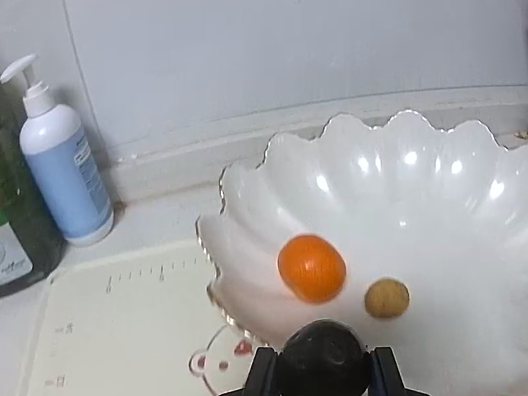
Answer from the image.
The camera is 8.7 inches above the counter.
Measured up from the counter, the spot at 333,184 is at 1.1 inches.
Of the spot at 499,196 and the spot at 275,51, the spot at 499,196 is lower.
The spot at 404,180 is 1.0 inches above the counter.
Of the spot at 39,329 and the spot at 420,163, the spot at 39,329 is lower.
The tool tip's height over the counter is 4.2 inches.
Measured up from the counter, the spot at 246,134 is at 1.7 inches.
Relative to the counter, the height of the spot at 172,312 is 0.0 inches.
